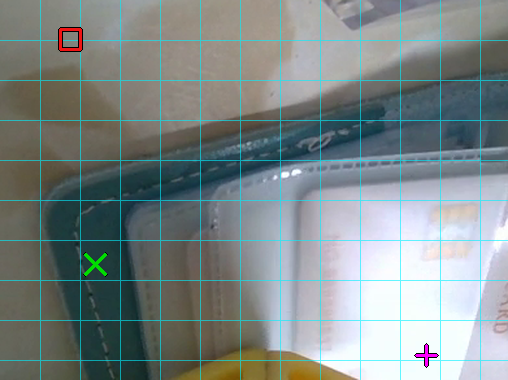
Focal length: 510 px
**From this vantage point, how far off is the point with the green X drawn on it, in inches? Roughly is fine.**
about 3 inches

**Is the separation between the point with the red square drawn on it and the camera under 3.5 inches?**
yes

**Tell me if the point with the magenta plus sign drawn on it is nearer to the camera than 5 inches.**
yes

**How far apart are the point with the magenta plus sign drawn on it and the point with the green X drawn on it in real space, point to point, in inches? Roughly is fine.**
about 3 inches

